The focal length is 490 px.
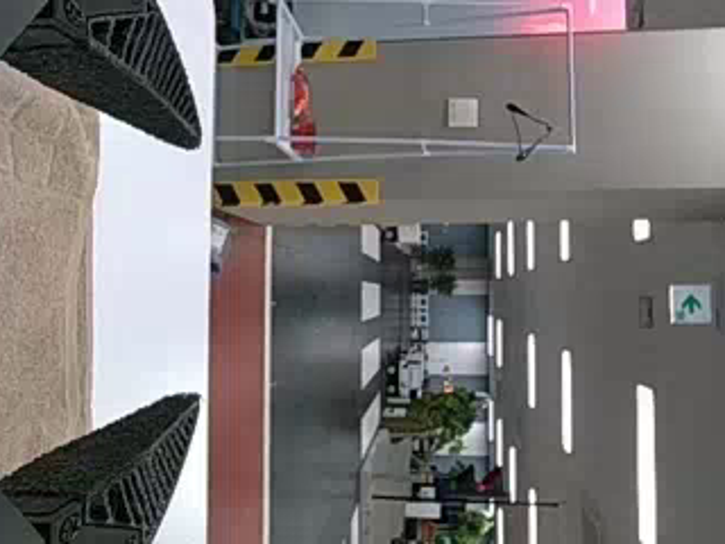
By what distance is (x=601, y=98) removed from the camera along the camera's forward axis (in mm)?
1962

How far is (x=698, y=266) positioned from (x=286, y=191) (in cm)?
259.0

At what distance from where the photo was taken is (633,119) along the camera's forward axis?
76.25 inches

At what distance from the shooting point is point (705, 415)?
288.3 cm

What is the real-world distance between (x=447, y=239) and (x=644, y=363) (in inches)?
286.39

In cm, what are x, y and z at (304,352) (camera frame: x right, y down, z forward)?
(-46.7, 66.1, 407.6)

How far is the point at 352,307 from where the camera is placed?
6133 millimetres

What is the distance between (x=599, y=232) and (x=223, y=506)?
425.6 centimetres

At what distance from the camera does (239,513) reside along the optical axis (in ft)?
9.150

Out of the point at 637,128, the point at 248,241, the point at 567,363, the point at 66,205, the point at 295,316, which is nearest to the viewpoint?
the point at 66,205

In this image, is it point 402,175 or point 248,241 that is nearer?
point 402,175

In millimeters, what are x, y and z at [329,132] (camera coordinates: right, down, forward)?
(-140, -610, 2156)

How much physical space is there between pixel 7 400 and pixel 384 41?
2.162 meters

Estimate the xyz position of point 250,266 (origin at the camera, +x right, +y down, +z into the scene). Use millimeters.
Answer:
(-646, -33, 2899)

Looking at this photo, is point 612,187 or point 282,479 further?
point 282,479

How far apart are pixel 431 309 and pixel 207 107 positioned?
10520mm

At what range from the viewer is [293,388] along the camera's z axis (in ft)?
12.295

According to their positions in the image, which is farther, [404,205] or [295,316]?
[295,316]

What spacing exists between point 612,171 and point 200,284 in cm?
189.4

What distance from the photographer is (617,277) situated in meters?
4.387

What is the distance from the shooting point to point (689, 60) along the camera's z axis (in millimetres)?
1918

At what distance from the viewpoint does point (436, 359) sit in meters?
10.788

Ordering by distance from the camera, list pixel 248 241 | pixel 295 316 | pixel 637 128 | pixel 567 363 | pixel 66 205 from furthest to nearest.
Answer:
1. pixel 567 363
2. pixel 295 316
3. pixel 248 241
4. pixel 637 128
5. pixel 66 205
